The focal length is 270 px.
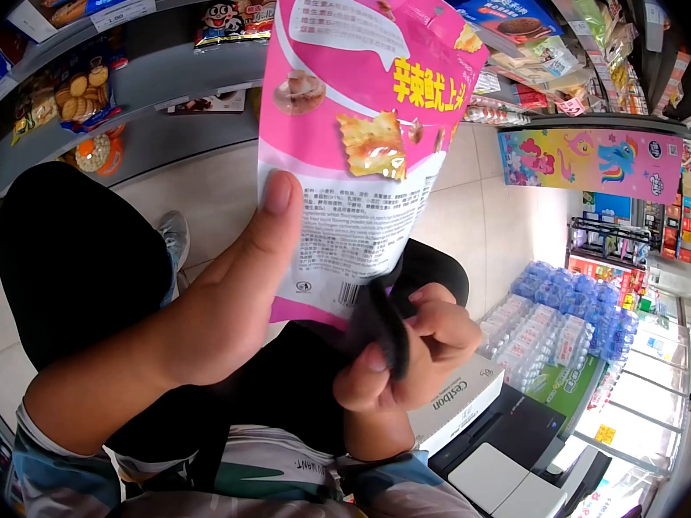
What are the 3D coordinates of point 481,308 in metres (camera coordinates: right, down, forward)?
(0.799, 0.289, 1.421)

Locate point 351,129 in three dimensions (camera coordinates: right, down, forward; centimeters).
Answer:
(0.2, -5.1, 9.6)

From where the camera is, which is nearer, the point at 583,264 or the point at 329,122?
the point at 329,122

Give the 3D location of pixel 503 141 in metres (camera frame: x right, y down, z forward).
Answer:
(0.908, -0.673, 1.236)

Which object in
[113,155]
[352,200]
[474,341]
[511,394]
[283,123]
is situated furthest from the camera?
[511,394]

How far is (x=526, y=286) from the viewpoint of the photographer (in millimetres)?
1540

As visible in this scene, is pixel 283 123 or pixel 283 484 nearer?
pixel 283 123

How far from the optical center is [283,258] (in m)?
0.102

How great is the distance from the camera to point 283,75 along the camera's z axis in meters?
0.076

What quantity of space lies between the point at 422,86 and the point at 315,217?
8.0 centimetres

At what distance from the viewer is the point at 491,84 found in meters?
0.550

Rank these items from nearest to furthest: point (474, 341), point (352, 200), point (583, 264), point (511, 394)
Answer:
point (352, 200)
point (474, 341)
point (511, 394)
point (583, 264)

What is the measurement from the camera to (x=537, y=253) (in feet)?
5.992

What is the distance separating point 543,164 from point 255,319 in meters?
1.533

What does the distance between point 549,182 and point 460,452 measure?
137.7 centimetres

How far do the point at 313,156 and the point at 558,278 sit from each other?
2052mm

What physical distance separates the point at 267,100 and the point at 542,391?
1710mm

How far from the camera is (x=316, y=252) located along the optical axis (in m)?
0.134

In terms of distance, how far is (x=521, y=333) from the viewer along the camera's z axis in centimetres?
121.9

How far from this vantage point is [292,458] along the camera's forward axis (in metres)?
0.276

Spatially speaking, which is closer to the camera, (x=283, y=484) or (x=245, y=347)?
(x=245, y=347)

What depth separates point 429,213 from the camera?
102.8cm

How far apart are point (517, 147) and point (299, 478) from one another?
64.36 inches
